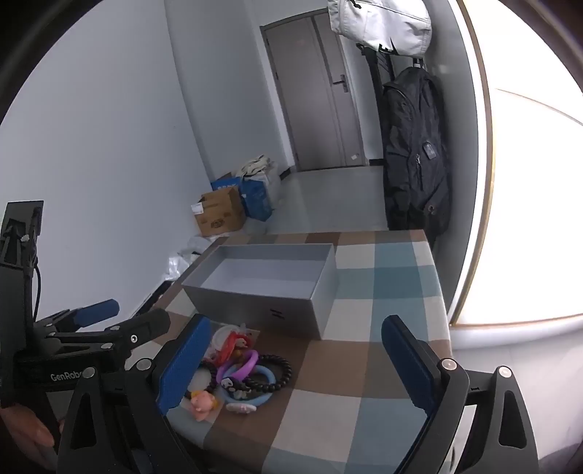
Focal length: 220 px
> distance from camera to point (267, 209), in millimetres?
1611
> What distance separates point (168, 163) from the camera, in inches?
41.7
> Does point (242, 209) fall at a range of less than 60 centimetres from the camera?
no
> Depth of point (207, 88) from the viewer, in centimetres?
125.0
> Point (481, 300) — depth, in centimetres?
39.8
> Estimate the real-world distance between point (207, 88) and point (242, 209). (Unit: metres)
1.028
